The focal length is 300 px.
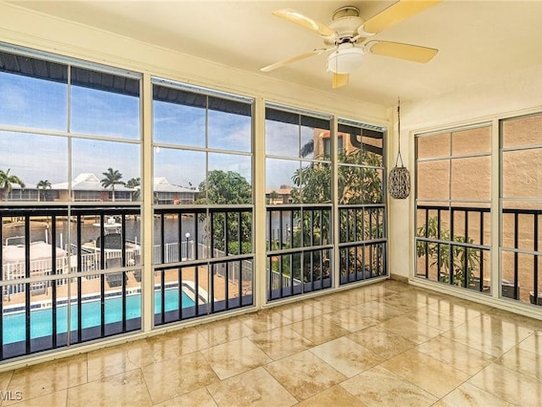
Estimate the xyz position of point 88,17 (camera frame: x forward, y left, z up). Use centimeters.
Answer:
(242, 153, 155)

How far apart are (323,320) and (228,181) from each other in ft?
6.30

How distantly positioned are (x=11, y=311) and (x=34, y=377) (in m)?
0.62

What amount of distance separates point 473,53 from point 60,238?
4.39 meters

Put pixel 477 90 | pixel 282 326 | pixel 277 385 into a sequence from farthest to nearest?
pixel 477 90 > pixel 282 326 > pixel 277 385

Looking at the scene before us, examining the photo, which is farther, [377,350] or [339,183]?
[339,183]

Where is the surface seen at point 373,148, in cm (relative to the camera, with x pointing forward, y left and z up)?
(486, -166, 89)

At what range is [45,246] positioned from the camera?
2.55m

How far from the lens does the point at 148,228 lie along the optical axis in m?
2.92

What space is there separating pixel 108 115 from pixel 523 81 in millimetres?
4593

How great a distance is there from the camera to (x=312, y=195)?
417 cm

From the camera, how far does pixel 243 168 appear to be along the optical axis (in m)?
3.55

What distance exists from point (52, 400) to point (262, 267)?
225 centimetres

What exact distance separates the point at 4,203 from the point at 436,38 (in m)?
4.03

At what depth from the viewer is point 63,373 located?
7.52ft

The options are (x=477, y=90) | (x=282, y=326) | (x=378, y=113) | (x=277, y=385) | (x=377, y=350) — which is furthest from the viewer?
(x=378, y=113)

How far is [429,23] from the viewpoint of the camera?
8.32 ft

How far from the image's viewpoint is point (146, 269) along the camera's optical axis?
2.92 meters

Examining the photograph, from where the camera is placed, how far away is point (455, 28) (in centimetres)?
262

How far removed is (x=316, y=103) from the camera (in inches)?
161

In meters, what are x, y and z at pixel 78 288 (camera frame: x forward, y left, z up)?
(2.68, 1.78, -0.78)

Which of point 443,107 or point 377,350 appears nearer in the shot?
point 377,350
